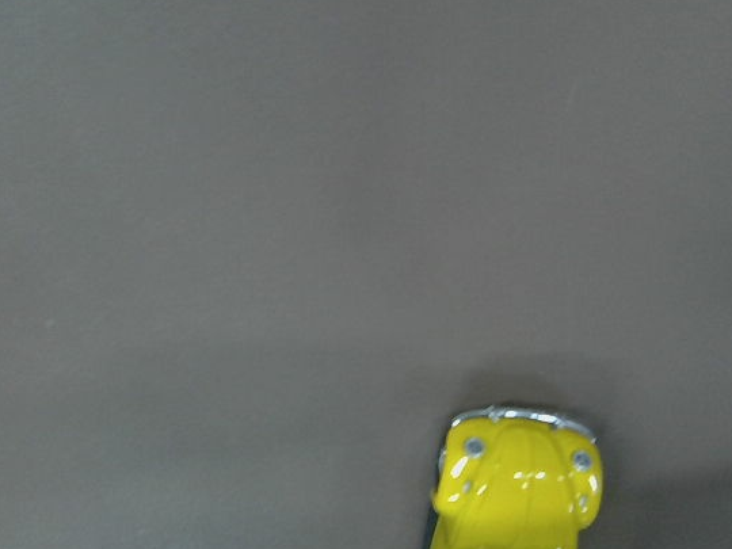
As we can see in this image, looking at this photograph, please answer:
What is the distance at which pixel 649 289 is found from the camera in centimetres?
18.2

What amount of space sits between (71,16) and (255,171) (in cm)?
5.9

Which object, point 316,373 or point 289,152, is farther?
point 316,373

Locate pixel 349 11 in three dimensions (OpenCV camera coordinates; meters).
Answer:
(-0.004, -0.066, 0.161)

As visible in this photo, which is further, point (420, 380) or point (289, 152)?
point (420, 380)

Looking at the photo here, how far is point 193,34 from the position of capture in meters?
0.163

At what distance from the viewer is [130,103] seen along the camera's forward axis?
16.9 cm

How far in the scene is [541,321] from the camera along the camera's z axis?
18.6cm

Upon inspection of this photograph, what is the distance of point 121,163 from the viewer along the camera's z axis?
17.4 cm

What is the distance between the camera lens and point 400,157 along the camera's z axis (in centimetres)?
17.1

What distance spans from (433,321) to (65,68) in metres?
0.121

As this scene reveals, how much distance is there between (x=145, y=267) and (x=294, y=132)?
2.31 inches

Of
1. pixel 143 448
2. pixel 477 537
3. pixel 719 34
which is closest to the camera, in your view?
pixel 719 34

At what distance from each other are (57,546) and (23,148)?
5.29 inches

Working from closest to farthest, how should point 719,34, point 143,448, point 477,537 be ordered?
point 719,34
point 477,537
point 143,448

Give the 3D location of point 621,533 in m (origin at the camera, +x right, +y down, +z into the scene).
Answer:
(0.086, 0.088, 0.209)

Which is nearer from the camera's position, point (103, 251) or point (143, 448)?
point (103, 251)

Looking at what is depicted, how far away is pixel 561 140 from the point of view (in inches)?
6.65

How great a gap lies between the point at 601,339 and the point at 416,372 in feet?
0.185

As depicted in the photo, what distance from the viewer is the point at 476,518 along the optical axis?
0.180 metres

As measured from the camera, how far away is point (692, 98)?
0.165 m

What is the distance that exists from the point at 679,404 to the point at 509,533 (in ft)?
0.223

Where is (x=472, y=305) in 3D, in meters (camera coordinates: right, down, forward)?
(0.031, 0.009, 0.184)
